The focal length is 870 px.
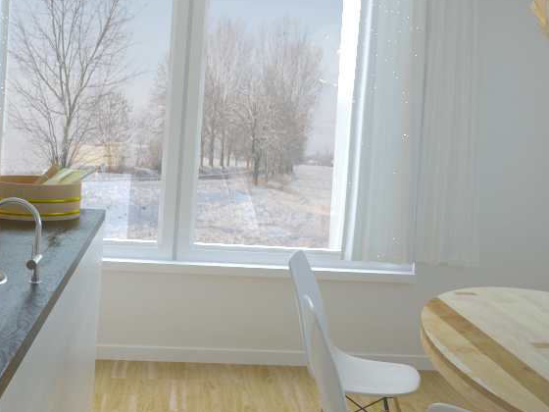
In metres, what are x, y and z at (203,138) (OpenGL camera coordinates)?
(-0.40, 0.38, -4.92)

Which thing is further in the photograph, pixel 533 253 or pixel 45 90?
pixel 533 253

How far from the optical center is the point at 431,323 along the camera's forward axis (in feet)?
10.2

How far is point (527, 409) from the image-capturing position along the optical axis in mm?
2272

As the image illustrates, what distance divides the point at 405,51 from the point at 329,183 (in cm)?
87

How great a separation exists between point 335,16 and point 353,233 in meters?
1.24

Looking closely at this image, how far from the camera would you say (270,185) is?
196 inches

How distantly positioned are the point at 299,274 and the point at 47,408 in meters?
1.31

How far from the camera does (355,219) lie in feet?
16.0

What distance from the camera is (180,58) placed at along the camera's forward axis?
189 inches

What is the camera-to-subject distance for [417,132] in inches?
191

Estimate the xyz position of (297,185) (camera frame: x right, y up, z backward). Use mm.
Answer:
(132, 118, -5013)

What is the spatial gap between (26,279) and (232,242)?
8.91ft

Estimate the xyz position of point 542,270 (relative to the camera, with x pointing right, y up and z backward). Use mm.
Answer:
(1554, -365, -5141)

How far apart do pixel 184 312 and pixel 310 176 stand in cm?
103

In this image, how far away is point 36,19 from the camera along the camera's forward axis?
15.5ft

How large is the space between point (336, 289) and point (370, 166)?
724mm

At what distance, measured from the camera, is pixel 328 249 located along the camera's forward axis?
5.08 m

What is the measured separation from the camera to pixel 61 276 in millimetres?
2387
